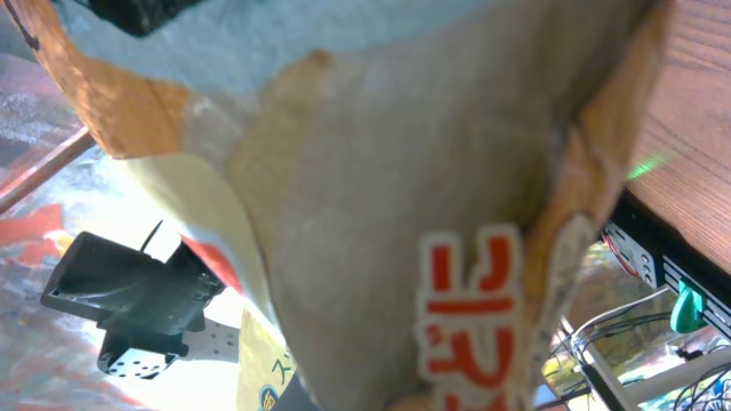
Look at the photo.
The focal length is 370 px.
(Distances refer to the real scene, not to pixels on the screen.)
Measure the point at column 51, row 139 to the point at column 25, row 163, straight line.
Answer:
77 mm
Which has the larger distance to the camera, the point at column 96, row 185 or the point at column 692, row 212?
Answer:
the point at column 96, row 185
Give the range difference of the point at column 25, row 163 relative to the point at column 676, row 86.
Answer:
557 mm
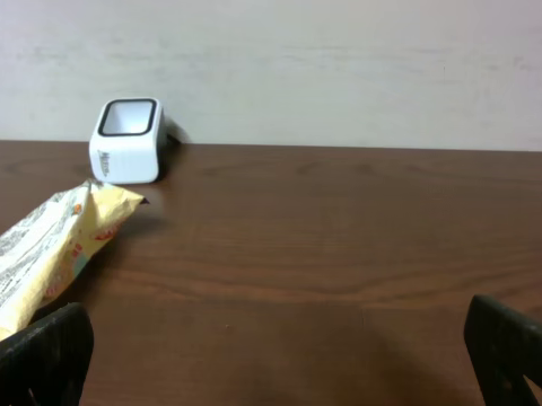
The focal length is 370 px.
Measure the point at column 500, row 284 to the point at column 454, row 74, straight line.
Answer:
329 mm
